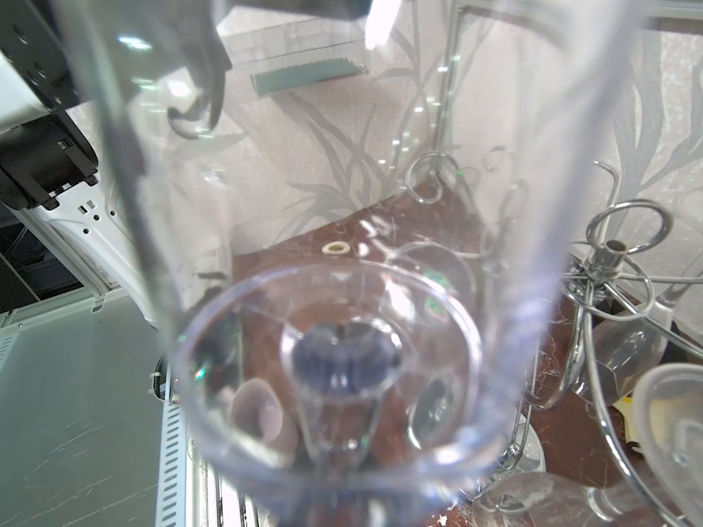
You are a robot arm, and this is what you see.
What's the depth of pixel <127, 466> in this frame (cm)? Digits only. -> 42.5
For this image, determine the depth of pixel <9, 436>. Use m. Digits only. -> 0.466
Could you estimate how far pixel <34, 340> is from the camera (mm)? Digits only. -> 600
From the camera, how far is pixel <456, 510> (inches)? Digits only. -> 14.6
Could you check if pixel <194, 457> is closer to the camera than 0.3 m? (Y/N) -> N.
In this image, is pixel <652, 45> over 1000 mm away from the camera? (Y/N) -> N.
